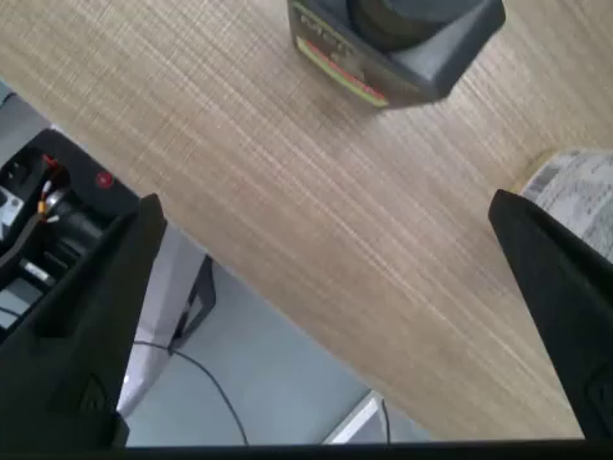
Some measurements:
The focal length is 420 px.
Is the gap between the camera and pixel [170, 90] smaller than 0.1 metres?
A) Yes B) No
B

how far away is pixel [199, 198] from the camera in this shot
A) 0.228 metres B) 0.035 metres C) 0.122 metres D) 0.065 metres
A

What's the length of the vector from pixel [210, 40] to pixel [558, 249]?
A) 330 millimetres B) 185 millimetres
B

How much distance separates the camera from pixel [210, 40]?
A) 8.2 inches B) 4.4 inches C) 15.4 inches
A

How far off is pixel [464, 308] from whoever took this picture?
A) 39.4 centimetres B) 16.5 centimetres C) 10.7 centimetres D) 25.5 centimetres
D

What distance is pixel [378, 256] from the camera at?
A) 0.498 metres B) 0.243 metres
B

